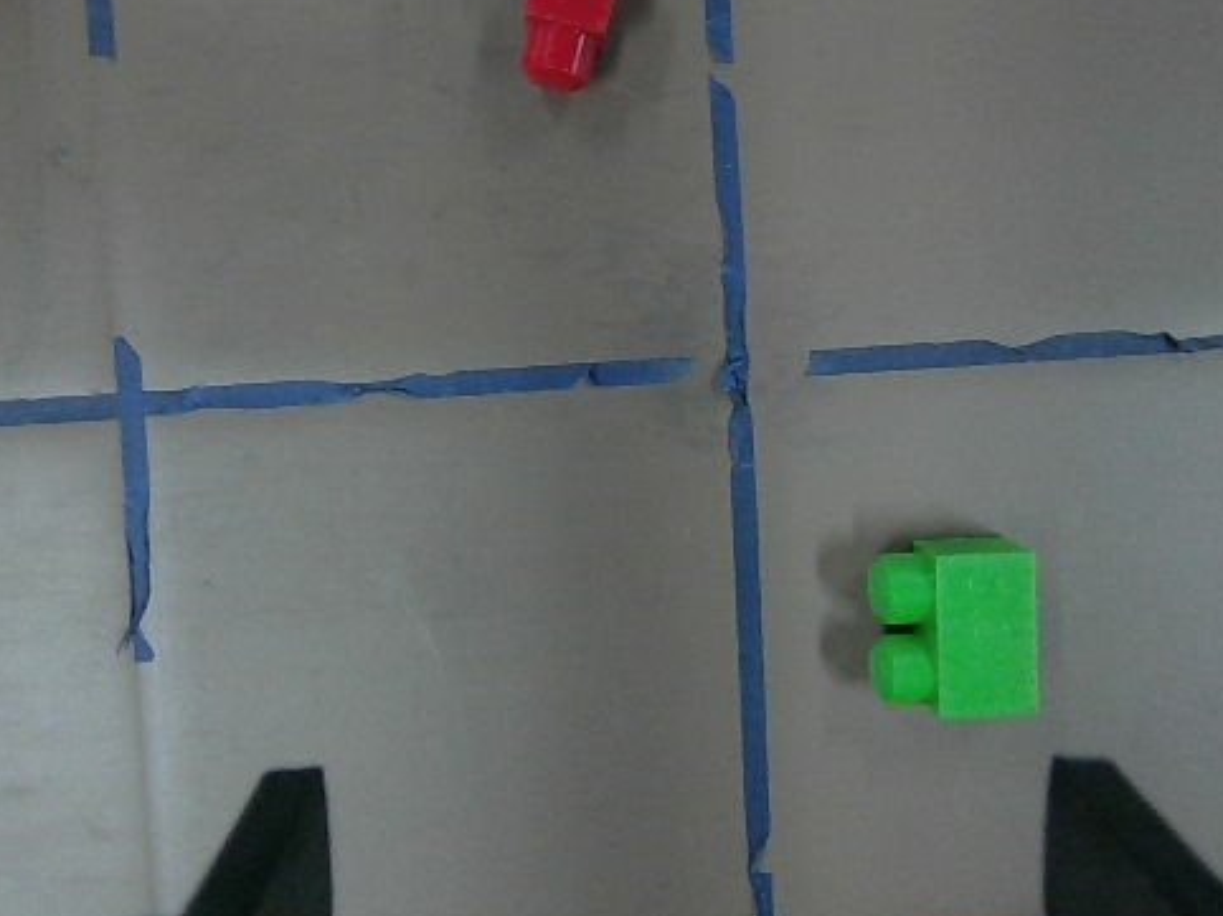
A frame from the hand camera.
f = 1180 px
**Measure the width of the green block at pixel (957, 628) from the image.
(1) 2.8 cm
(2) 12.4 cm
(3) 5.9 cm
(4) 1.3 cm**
(3) 5.9 cm

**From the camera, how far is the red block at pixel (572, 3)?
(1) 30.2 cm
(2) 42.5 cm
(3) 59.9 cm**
(2) 42.5 cm

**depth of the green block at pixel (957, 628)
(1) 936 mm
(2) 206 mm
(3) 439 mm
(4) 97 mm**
(3) 439 mm

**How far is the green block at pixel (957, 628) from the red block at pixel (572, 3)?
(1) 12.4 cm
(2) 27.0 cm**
(2) 27.0 cm

